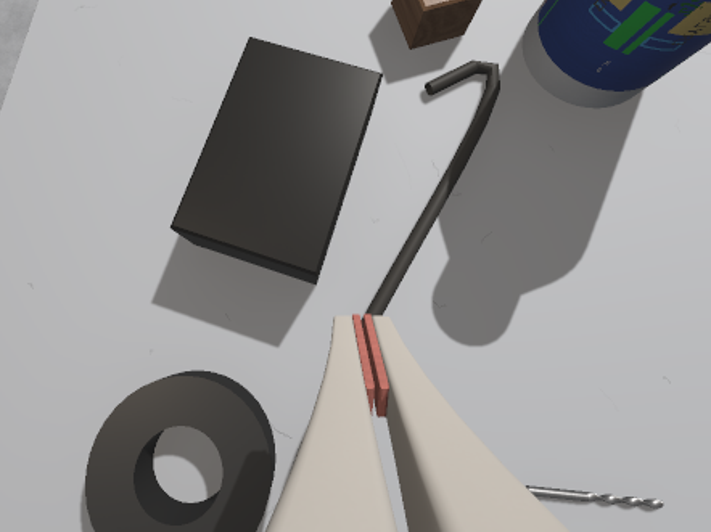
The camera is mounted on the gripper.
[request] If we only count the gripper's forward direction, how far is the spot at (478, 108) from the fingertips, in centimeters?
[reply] About 11.4 cm.
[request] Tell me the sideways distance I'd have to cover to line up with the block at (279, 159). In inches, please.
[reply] Left: 1.0 in.
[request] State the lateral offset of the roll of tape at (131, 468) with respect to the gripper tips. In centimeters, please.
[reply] Left: 7.7 cm.
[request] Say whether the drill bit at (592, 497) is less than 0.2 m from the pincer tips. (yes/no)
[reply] Yes.
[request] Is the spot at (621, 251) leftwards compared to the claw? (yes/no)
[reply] No.
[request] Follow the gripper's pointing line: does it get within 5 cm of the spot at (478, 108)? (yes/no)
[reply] No.
